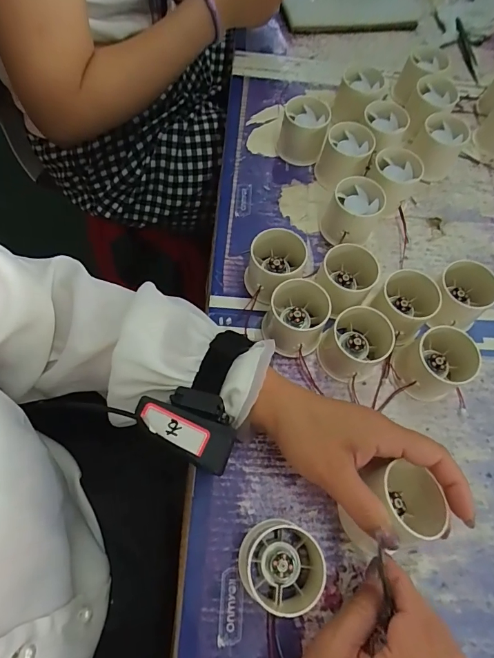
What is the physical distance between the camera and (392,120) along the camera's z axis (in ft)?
1.466

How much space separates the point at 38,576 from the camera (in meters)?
0.217

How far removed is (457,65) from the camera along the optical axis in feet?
1.835

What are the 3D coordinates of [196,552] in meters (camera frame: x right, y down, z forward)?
(-0.038, 0.169, 0.297)

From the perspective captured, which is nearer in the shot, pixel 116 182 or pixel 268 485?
pixel 268 485

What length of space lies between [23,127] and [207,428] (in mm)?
617

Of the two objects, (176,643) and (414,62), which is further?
(414,62)

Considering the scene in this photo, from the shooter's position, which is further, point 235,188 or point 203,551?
point 235,188

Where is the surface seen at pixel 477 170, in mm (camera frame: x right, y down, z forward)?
(279, -193, 475)

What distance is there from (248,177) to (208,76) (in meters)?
0.335

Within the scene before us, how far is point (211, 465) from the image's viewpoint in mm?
259

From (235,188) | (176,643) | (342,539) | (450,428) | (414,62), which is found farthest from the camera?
(414,62)

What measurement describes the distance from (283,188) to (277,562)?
14.29 inches

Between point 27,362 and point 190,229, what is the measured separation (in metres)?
0.443

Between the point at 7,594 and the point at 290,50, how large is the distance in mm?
654

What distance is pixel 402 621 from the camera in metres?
0.224

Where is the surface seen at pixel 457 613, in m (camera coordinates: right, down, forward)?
(0.156, 0.212, 0.291)

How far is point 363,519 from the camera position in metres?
0.245

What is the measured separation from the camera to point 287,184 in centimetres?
44.5

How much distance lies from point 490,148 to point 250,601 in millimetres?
556

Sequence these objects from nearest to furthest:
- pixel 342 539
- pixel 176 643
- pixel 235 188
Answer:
pixel 176 643
pixel 342 539
pixel 235 188

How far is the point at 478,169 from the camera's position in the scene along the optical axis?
475 mm

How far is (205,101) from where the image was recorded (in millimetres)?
616
